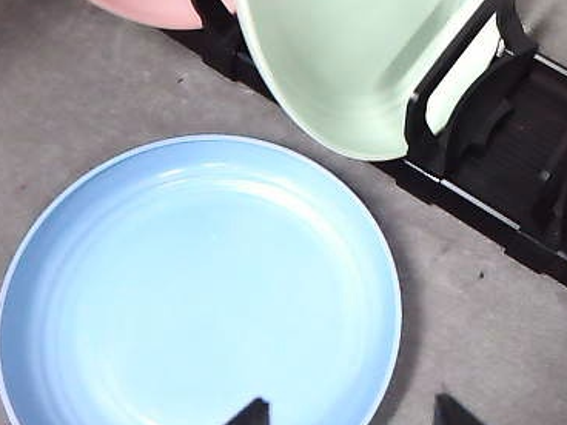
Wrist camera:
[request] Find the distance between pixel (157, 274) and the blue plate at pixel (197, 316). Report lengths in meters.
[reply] about 0.033 meters
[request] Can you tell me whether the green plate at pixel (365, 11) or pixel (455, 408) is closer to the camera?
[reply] pixel (455, 408)
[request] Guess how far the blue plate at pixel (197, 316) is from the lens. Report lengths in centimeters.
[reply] about 37.5 centimeters
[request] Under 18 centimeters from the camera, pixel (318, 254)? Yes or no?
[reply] no
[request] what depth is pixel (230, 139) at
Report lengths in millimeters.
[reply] about 393 millimeters
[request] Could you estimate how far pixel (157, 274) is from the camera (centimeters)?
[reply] about 38.6 centimeters
